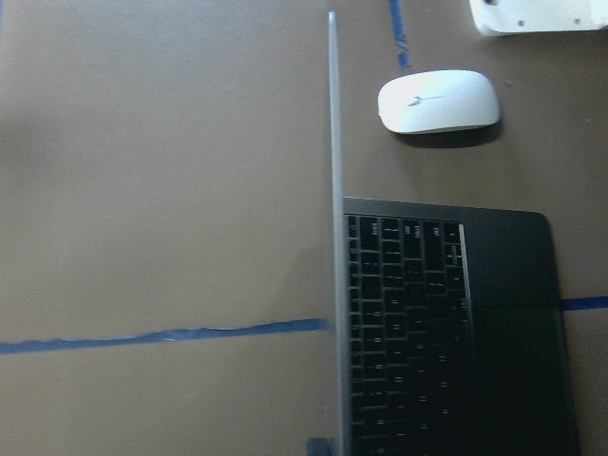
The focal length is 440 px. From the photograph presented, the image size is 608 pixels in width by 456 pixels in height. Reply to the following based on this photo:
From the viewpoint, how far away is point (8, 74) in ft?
1.410

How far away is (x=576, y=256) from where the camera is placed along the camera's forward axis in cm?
39.5

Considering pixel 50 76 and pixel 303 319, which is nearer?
pixel 303 319

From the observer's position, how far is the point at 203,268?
39.3 cm

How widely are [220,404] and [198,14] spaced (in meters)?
0.374

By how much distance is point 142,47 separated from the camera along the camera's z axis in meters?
0.438

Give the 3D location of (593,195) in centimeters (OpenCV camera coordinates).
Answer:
(26.7, -3.3, 40.7)

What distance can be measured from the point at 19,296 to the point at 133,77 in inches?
8.98

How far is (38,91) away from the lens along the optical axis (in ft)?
1.400

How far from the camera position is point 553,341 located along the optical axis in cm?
37.0

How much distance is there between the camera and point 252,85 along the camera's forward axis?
0.431 m

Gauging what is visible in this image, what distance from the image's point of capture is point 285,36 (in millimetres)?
443

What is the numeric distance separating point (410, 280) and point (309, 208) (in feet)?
0.363

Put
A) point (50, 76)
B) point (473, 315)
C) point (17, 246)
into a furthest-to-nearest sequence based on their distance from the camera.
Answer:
point (50, 76) → point (17, 246) → point (473, 315)

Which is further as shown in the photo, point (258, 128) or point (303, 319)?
point (258, 128)

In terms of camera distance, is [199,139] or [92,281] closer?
[92,281]

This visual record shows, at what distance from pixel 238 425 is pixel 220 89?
306mm

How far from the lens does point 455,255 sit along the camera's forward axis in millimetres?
380

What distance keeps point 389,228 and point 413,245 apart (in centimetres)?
2.5

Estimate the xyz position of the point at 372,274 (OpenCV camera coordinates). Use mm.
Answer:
(57, 36, 371)

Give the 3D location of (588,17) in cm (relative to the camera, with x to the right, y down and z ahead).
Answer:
(28.0, -21.0, 43.2)

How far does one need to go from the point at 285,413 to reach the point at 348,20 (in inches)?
14.90

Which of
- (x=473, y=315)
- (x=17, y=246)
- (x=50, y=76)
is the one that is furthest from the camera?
(x=50, y=76)
